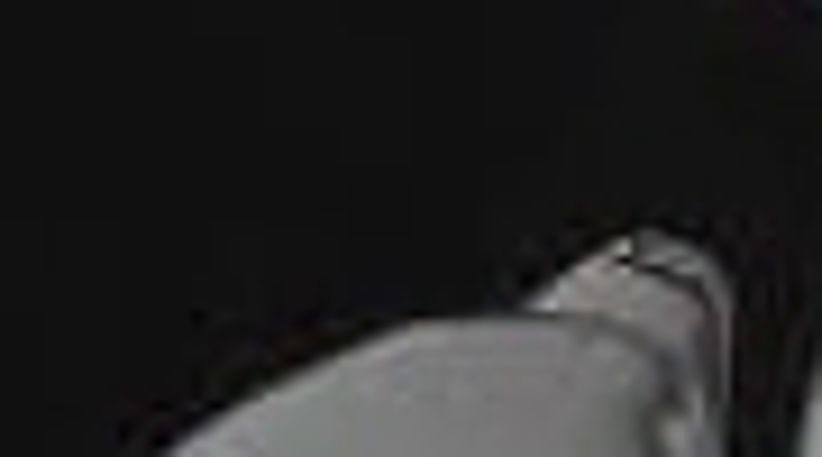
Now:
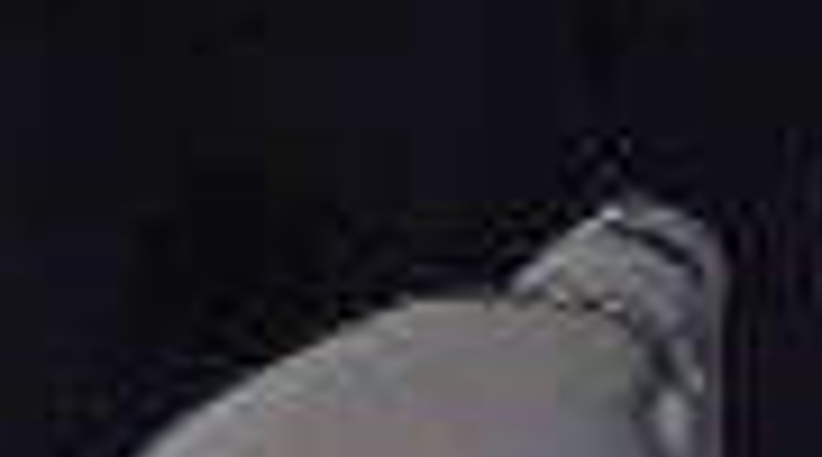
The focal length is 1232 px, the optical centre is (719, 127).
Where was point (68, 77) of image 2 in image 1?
out of view
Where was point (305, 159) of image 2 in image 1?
out of view
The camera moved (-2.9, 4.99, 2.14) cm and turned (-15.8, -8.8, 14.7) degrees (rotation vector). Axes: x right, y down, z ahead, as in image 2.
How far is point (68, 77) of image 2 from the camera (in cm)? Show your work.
Match in image 1: out of view, so can't triangulate
Estimated depth ≈ 72.5 cm
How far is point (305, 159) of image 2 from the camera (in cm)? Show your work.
Match in image 1: out of view, so can't triangulate
Estimated depth ≈ 71.2 cm
